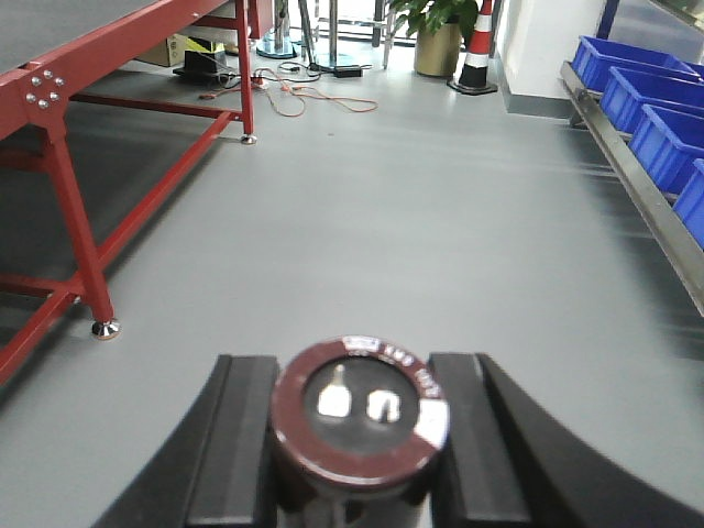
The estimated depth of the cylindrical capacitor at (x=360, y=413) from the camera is 9.6 centimeters.
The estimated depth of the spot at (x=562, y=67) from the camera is 267.9 centimeters.
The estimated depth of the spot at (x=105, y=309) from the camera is 149.6 centimeters.
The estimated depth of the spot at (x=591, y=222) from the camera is 215.6 centimeters.
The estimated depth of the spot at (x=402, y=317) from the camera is 168.1 centimeters.
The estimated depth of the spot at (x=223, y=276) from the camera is 178.9 centimeters.
